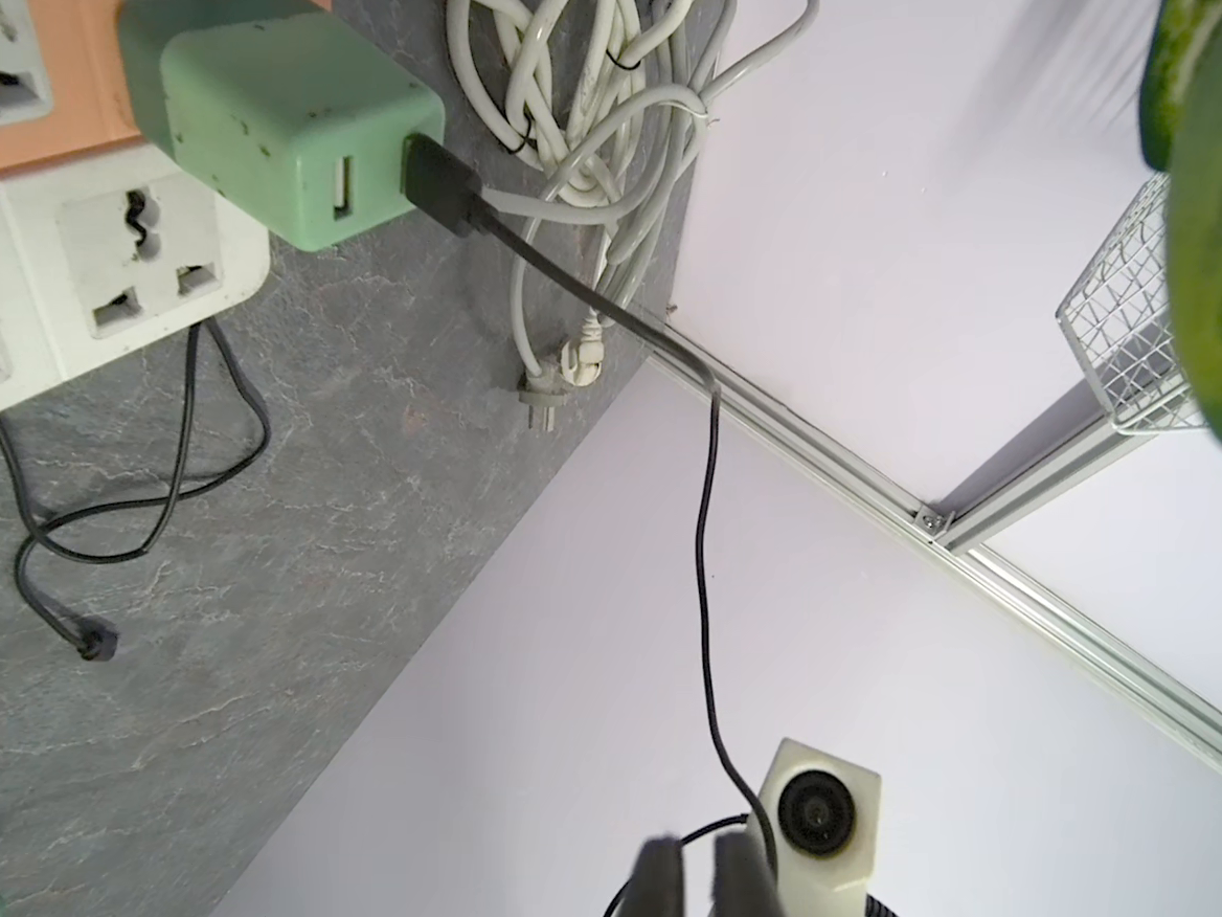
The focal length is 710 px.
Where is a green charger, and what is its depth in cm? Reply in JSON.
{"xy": [272, 99], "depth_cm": 12.8}
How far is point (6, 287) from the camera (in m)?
0.139
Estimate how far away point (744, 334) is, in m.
0.763
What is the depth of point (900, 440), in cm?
74.6
